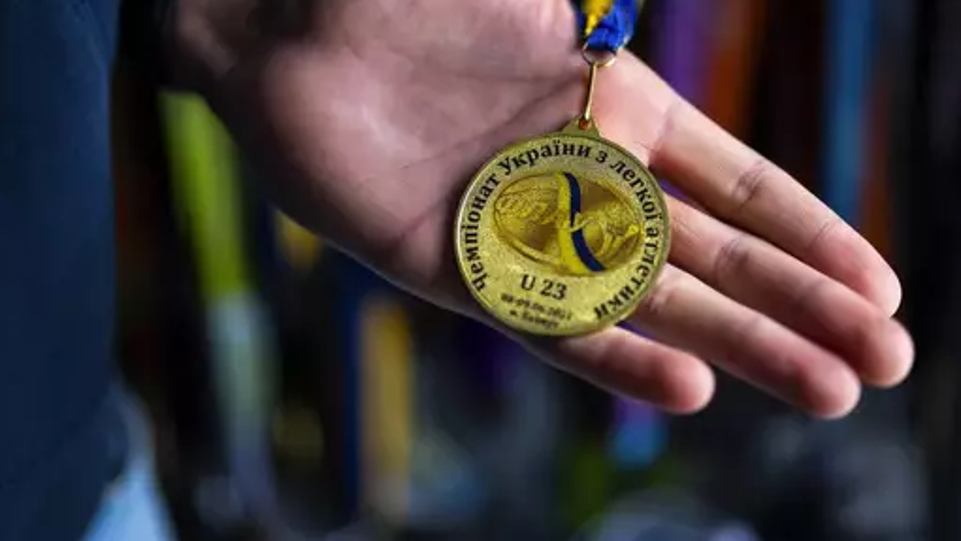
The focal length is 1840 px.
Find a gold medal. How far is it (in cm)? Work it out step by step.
Position in the image: (562, 230)
Opposite edges: (500, 319), (613, 57)
Size in the image = sqrt((613 - 500)^2 + (319 - 57)^2) = 285 px
True size ≈ 6.4 cm
Depth = focal length * true size / size in the image = 1840 * 6.4 / 285 = 41.3 cm
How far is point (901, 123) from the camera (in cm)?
60.6
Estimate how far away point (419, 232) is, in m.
0.440
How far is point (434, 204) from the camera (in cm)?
43.5
